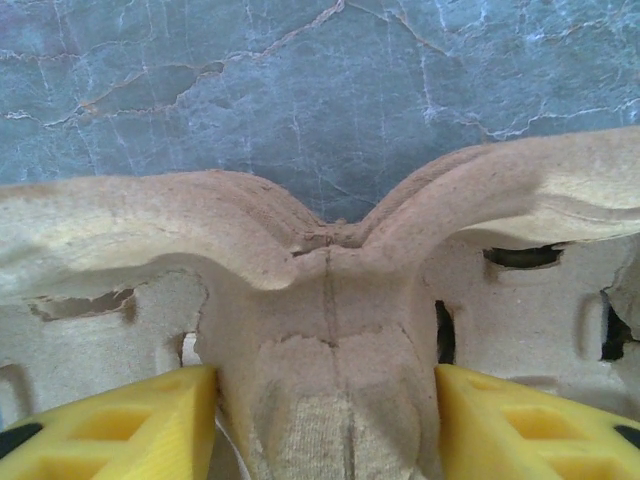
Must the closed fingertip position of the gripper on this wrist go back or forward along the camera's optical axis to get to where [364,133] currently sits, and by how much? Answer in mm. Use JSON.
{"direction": "forward", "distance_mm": 54}

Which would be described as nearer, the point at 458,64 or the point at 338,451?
the point at 338,451

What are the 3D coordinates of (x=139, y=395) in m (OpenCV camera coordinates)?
(-0.035, 0.030, 0.074)

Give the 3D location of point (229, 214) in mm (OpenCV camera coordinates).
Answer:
(-16, -4, 64)

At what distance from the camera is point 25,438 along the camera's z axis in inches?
2.38

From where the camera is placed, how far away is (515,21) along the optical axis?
0.128 meters

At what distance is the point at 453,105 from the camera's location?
138 mm

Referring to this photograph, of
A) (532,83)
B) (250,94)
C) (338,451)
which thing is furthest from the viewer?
(250,94)

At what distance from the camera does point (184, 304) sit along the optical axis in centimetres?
9.6

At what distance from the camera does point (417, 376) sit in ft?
0.222

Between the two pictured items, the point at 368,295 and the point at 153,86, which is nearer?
the point at 368,295

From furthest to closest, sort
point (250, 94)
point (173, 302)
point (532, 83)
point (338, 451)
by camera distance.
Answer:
point (250, 94), point (532, 83), point (173, 302), point (338, 451)

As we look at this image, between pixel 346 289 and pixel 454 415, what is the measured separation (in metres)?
0.036

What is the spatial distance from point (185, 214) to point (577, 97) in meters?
0.131

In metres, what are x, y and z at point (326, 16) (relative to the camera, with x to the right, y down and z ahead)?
(0.001, -0.081, 0.143)

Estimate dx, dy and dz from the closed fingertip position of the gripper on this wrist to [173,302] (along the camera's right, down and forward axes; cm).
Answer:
(-3.8, -1.9, 0.3)

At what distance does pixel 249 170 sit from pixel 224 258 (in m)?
0.103

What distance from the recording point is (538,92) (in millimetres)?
130

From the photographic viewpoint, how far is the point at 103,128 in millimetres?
176

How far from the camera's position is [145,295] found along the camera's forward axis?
96mm

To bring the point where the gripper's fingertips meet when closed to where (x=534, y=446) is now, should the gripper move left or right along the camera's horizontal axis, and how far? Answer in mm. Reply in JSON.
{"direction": "right", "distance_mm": 32}

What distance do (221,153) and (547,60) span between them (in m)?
0.124

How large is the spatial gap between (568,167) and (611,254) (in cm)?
4.3

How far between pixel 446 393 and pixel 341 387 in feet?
0.102

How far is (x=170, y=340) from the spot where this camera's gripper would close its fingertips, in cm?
4.1

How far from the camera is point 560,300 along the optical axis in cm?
9.9
